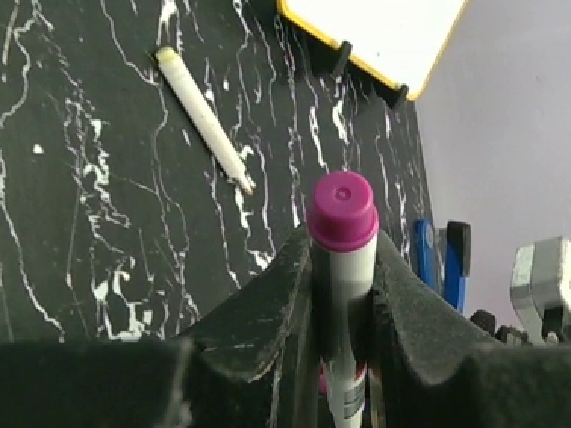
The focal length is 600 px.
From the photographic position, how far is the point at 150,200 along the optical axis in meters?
0.33

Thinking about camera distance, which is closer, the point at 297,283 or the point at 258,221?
the point at 297,283

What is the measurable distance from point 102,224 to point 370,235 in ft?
0.74

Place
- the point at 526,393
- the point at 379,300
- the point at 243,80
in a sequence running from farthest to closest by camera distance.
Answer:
the point at 243,80, the point at 379,300, the point at 526,393

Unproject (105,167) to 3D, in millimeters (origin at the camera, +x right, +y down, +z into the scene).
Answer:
(-90, -24, 309)

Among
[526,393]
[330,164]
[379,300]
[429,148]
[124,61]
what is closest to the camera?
[526,393]

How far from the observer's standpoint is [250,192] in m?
0.41

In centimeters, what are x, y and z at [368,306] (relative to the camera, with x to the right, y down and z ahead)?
(1.7, 1.8, 11.9)

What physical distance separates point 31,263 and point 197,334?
20.9 centimetres

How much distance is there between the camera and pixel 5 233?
0.855 feet

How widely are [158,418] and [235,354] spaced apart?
36 millimetres

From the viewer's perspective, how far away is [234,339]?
0.266 ft

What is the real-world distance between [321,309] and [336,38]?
403mm

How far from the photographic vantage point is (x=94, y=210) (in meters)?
0.30

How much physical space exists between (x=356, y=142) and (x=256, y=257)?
213mm

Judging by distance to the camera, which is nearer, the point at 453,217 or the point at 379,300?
the point at 379,300

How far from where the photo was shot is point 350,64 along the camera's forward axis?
1.919 ft

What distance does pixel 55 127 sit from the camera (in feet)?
0.93

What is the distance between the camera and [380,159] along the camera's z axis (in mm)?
630

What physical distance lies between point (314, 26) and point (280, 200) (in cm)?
14.0

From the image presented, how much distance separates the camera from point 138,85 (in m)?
0.33

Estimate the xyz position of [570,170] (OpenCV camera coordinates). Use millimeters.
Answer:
(356, -54, 708)

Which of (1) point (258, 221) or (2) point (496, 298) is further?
(2) point (496, 298)
